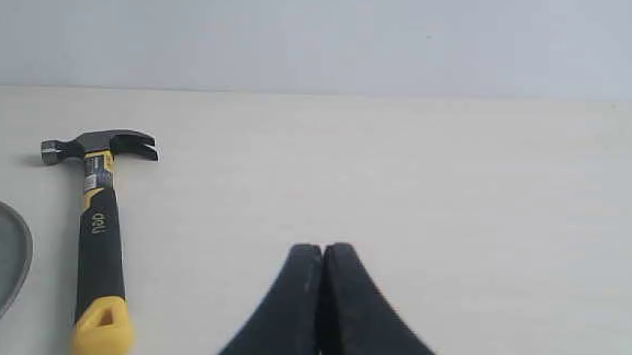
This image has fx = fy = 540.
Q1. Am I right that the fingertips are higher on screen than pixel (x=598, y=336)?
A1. Yes

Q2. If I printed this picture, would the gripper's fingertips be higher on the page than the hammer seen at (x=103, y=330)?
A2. Yes

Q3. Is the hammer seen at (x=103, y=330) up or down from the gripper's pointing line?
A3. Down

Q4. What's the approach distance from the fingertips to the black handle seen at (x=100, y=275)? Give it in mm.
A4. Approximately 204 mm

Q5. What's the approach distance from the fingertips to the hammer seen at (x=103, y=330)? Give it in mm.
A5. Approximately 160 mm

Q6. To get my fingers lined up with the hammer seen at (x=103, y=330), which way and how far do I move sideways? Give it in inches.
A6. Left by 5.0 in

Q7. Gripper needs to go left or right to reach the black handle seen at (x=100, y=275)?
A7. Left

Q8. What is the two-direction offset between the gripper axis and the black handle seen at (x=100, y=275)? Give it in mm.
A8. Left by 144 mm / down by 140 mm

